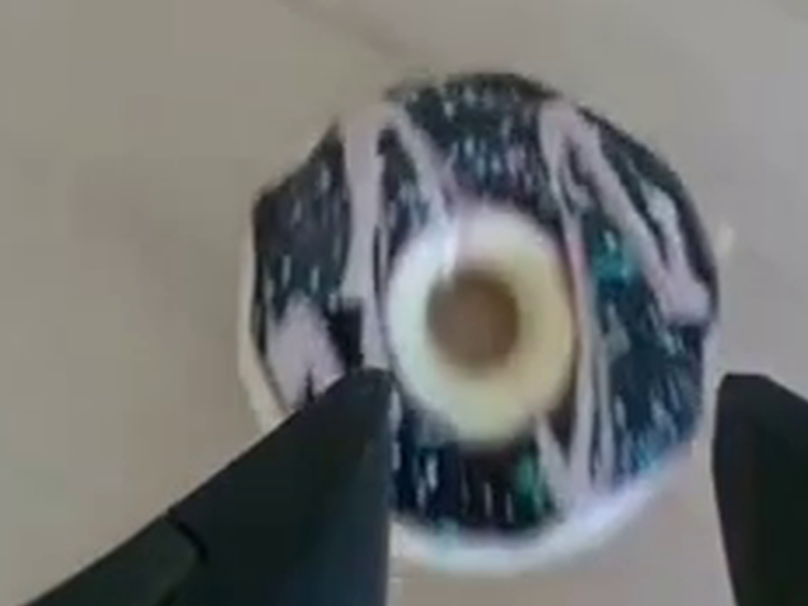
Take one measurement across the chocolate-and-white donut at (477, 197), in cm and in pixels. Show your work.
Physical span ≈ 7.7 cm
Edges: (320, 143), (652, 484)
Apparent span = √((652 - 320)² + (484 - 143)²) = 476 px
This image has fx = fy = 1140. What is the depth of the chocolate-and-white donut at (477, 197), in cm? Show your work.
Depth = focal length · physical span / apparent span = 1140 · 7.7 / 476 = 18.4 cm
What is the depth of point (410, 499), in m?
0.180
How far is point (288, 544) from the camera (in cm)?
7.0
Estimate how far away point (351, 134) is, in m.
0.190
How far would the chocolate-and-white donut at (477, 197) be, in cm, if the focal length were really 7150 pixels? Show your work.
Depth = focal length · physical span / apparent span = 7150 · 7.7 / 476 = 115.7 cm
